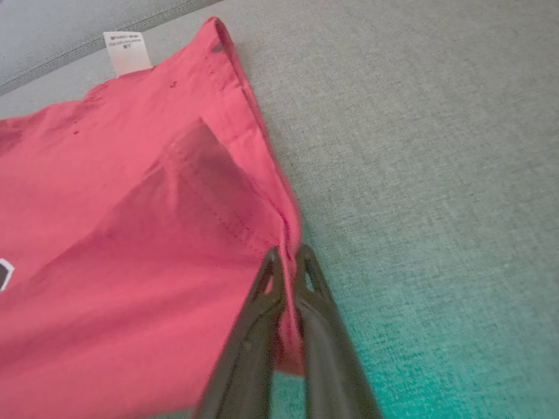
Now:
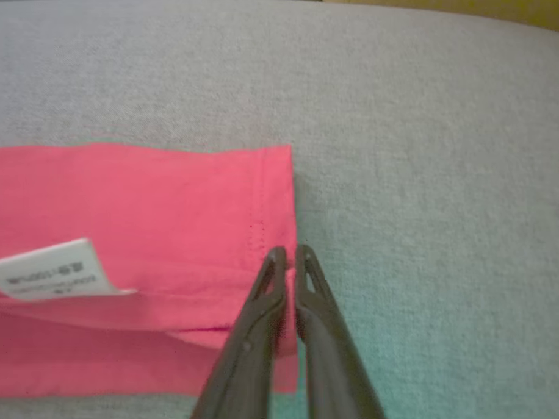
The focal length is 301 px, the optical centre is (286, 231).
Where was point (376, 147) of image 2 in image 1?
[323, 20]
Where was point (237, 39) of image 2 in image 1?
[194, 21]
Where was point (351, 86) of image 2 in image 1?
[288, 4]
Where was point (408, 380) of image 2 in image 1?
[419, 119]
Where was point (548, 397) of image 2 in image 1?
[545, 86]
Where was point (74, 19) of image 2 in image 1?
[69, 64]
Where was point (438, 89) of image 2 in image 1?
out of view
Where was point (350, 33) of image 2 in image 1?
out of view
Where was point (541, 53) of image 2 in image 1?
out of view
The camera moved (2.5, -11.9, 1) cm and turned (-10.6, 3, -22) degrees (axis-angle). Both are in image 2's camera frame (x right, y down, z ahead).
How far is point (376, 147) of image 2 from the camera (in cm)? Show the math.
In image 1: (323, 20)
Lens distortion: small
With the camera's turn undone = (323, 20) rotated by (10.6, -3, 22) degrees = (411, -39)
Disparity in y = -39 − 147 = -186 px
Pixels from centre = -39 − 231 = -270 px
Depth = (focal length × move down − pixels from centre × move ahead) / disparity = (301 × (-11.9) − (-270) × 1) / (-186) = (-3581.9 − (-270)) / (-186) = -3311.9 / (-186) = 17.8 cm
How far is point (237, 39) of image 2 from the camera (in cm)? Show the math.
In image 1: (194, 21)
Lens distortion: small
With the camera's turn undone = (194, 21) rotated by (10.6, -3, 22) degrees = (273, -106)
Disparity in y = -106 − 39 = -145 px
Pixels from centre = -106 − 231 = -337 px
Depth = (focal length × move down − pixels from centre × move ahead) / disparity = (301 × (-11.9) − (-337) × 1) / (-145) = (-3581.9 − (-337)) / (-145) = -3244.9 / (-145) = 22.4 cm
